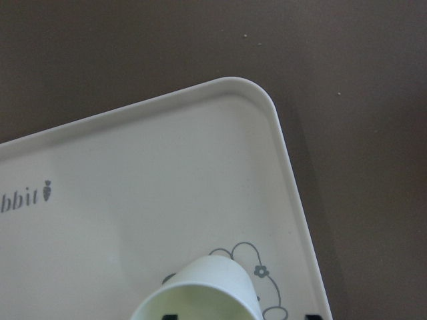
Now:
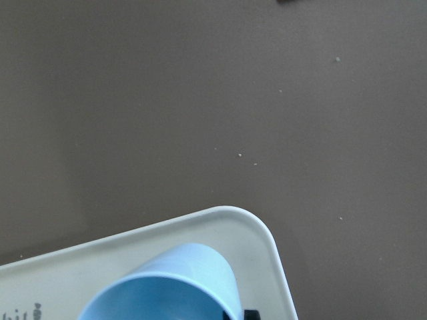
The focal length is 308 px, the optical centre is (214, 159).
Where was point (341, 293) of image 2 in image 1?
[338, 165]
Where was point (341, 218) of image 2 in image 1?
[339, 94]
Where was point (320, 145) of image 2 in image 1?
[321, 25]
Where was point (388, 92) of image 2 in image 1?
out of view
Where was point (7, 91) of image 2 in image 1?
out of view
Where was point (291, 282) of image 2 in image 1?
[291, 155]
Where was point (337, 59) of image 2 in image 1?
out of view
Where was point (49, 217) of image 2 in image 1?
[62, 99]
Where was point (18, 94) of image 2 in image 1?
out of view
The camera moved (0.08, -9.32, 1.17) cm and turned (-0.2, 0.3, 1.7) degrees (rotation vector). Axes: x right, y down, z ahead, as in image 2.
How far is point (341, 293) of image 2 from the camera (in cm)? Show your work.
In image 1: (338, 165)
Lens distortion: small
Corrected for the turn = (338, 165) rotated by (0.2, -0.3, -1.7) degrees = (336, 160)
Parallax in y = 160 - 293 = -133 px
Pixels from centre = 160 - 159 = 1 px
Depth = (focal length × move down - pixels from centre × move ahead) / parallax = (308 × (-9.32) - 1 × 1.17) / (-133) = (-2870.56 - 1.17) / (-133) = -2871.73 / (-133) = 21.6 cm
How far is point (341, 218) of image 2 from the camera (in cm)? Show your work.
In image 1: (339, 94)
Lens distortion: small
Corrected for the turn = (339, 94) rotated by (0.2, -0.3, -1.7) degrees = (335, 89)
Parallax in y = 89 - 218 = -129 px
Pixels from centre = 89 - 159 = -70 px
Depth = (focal length × move down - pixels from centre × move ahead) / parallax = (308 × (-9.32) - (-70) × 1.17) / (-129) = (-2870.56 - (-81.9)) / (-129) = -2788.66 / (-129) = 21.6 cm
